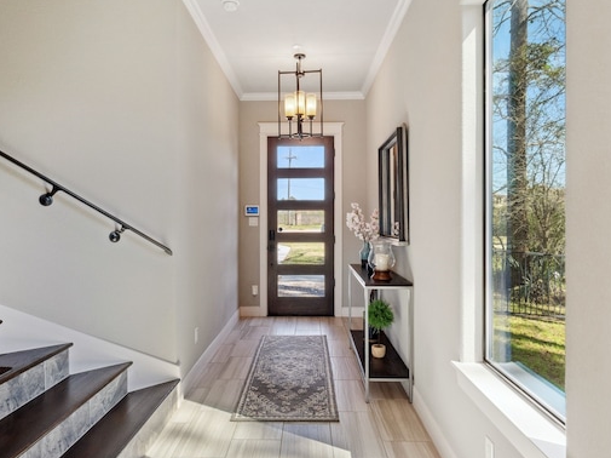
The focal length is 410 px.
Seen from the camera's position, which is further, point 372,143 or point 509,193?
point 372,143

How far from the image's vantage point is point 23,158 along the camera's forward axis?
8.15 feet

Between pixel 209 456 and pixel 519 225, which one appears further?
pixel 209 456

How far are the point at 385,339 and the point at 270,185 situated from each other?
2488mm

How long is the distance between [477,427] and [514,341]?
0.42 metres

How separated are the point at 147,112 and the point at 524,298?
2375 mm

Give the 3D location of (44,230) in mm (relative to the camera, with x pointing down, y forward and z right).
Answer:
(9, 2529, -1613)

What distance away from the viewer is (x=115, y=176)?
8.58 feet

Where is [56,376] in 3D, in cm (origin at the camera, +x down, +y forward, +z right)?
(82, 231, -139)

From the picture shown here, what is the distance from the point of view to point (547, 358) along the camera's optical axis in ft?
4.78

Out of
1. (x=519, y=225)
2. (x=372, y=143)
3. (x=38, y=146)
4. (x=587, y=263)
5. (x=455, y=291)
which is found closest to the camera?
(x=587, y=263)

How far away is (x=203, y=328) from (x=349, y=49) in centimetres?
291

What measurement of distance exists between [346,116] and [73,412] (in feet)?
14.5

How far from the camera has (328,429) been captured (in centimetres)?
253

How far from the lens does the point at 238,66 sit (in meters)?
4.36

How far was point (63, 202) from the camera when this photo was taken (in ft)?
8.34

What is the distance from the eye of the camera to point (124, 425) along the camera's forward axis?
2.20 metres

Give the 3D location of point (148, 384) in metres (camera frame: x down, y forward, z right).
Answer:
(1.01, 2.72, -1.03)

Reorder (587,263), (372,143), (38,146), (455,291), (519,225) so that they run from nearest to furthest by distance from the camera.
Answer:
(587,263) → (519,225) → (455,291) → (38,146) → (372,143)

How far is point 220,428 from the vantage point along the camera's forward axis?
8.31 ft

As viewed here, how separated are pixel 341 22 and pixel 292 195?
2432 mm

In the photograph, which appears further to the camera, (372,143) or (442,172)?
(372,143)

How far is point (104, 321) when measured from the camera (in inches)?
103
